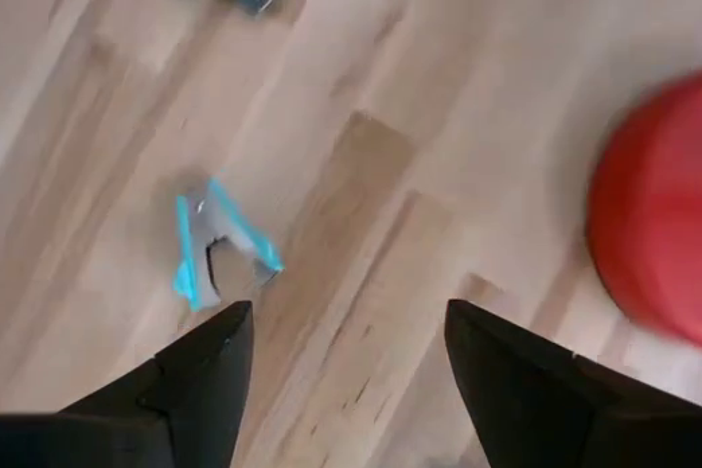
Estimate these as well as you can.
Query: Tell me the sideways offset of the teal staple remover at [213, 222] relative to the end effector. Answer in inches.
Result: 2.3 inches to the left.
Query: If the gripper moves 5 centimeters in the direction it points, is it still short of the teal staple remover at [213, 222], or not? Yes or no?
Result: Yes.
